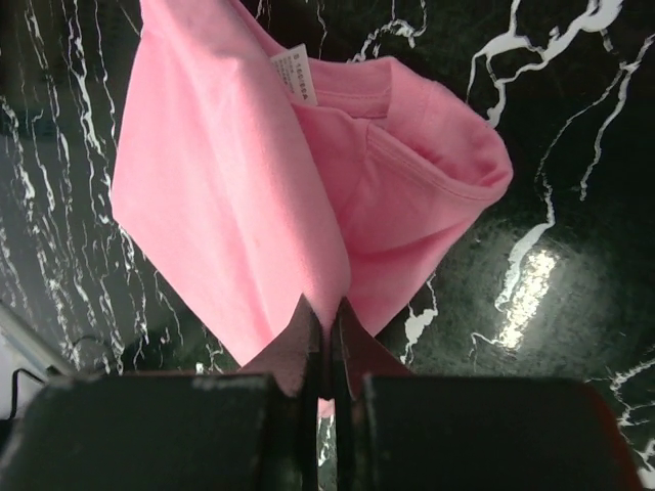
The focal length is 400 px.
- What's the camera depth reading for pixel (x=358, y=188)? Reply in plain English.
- 18.7 cm from the camera.
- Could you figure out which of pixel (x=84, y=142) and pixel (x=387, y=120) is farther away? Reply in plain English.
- Looks like pixel (x=84, y=142).
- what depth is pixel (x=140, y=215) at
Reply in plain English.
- Close to 28.3 cm.
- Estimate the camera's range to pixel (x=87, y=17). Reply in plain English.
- Roughly 29.4 cm from the viewpoint.
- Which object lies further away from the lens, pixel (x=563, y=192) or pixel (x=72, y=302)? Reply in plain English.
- My answer is pixel (x=72, y=302).
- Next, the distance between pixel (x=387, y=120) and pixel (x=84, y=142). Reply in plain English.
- Best guess: 30.7 cm.
